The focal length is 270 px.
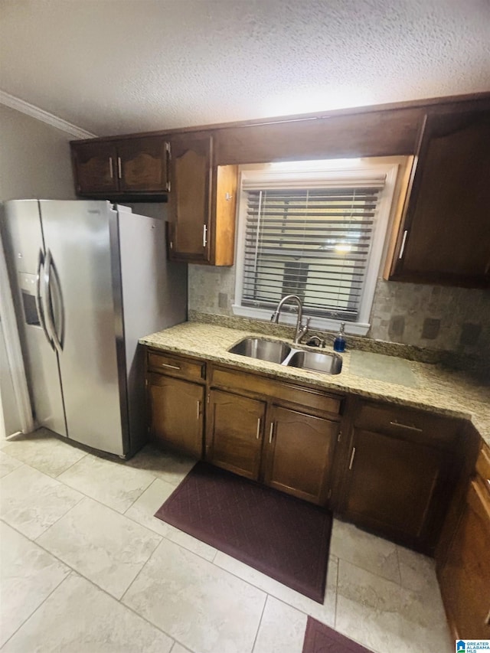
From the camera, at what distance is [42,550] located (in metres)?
1.39

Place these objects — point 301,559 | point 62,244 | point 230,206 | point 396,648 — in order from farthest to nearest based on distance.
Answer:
point 230,206 → point 62,244 → point 301,559 → point 396,648

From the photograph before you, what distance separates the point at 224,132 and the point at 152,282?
1086mm

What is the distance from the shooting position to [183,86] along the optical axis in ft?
4.61

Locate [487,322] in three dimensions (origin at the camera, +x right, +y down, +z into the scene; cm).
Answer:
(149, -2, 165)

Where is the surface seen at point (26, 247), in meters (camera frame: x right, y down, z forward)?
(-1.44, -0.52, 1.77)

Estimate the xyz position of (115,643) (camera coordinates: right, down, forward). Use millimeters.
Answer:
(-520, 1270, 1074)

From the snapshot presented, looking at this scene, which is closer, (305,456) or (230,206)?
(305,456)

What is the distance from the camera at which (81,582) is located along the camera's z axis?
126 cm

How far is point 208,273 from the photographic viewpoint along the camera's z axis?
230cm

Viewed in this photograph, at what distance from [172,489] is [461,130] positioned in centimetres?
257

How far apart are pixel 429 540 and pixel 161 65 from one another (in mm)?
2732

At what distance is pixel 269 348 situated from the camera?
83.6 inches

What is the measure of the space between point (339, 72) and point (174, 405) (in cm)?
209

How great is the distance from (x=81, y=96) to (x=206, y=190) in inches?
34.3

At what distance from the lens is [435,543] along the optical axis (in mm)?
1412

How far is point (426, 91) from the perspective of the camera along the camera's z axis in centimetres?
134

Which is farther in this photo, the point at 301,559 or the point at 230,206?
the point at 230,206

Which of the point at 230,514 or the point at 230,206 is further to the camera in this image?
the point at 230,206

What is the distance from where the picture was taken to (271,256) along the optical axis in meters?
2.14

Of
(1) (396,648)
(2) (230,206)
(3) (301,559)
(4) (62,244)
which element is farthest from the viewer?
(2) (230,206)

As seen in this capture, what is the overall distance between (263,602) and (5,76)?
2.97 metres

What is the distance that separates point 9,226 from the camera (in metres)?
1.79
